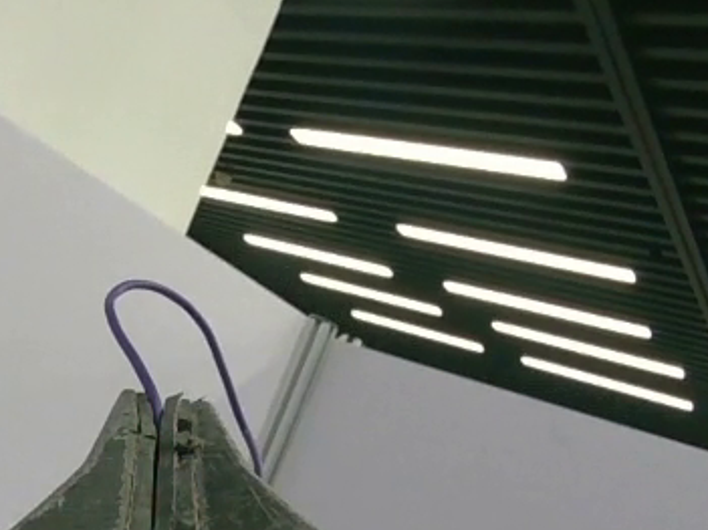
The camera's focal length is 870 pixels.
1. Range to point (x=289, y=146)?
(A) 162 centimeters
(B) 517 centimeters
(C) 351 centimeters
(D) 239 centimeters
C
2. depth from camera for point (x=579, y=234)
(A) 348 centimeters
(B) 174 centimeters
A
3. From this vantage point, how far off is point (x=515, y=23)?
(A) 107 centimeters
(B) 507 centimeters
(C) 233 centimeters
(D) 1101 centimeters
C
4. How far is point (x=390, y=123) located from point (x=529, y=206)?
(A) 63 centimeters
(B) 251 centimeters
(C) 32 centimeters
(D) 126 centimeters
A
